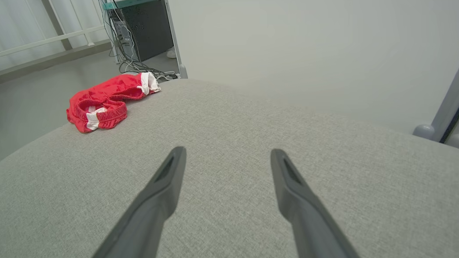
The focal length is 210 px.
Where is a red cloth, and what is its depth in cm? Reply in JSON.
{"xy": [97, 110], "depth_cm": 39.7}
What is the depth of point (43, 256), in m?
0.208
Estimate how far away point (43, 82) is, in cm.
204.3
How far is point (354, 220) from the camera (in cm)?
19.0
